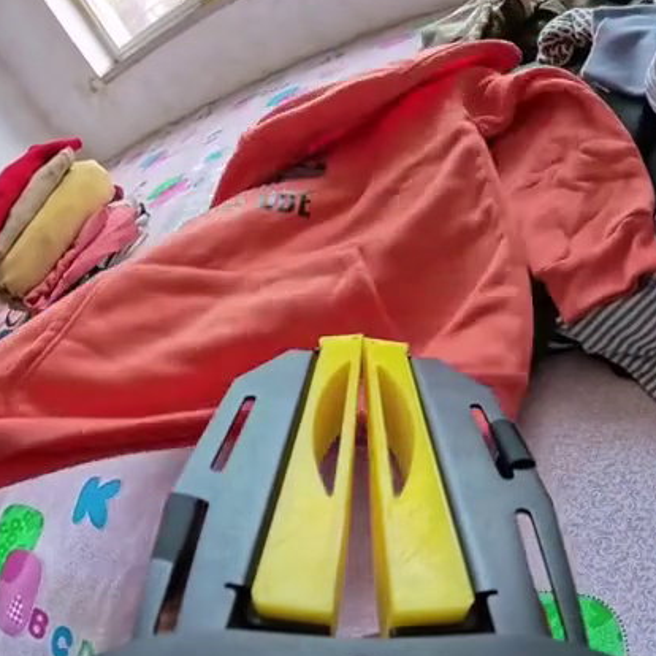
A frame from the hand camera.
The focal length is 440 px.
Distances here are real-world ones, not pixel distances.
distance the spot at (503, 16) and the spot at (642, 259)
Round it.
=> 69 cm
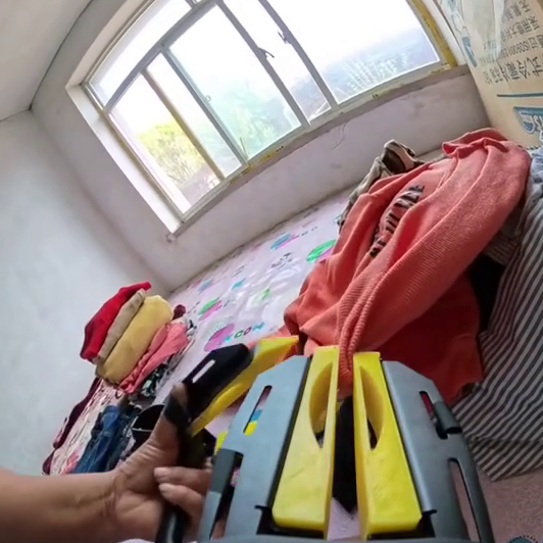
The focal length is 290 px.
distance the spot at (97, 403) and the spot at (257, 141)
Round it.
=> 244 cm
